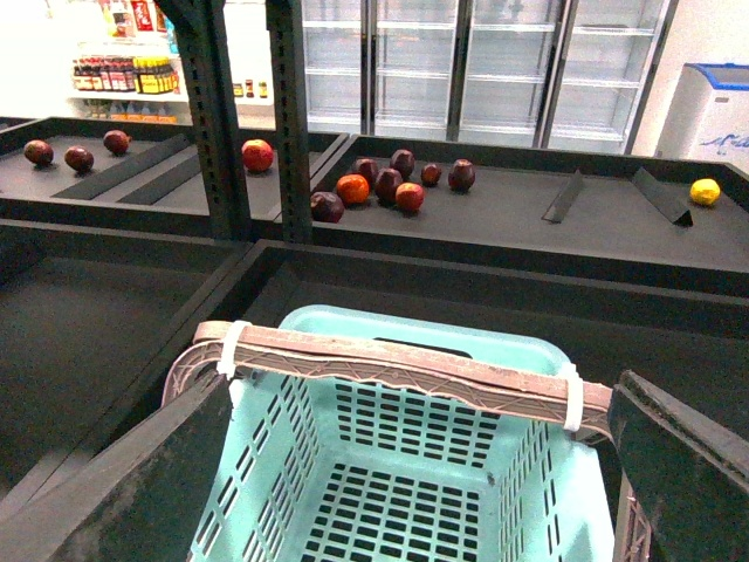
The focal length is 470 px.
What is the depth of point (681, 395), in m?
0.667
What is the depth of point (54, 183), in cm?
132.0
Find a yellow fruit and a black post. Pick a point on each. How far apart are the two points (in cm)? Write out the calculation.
Yellow fruit: pixel (706, 190), depth ≈ 128.2 cm
Black post: pixel (293, 63), depth ≈ 71.6 cm
Gap across the image ≈ 104.9 cm
Depth gap = 128.2 - 71.6 = 56.6 cm
Straight-line distance = √(gap across the image² + depth gap²) = √(104.9² + 56.6²) = 119.2 cm
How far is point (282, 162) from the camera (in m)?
0.814
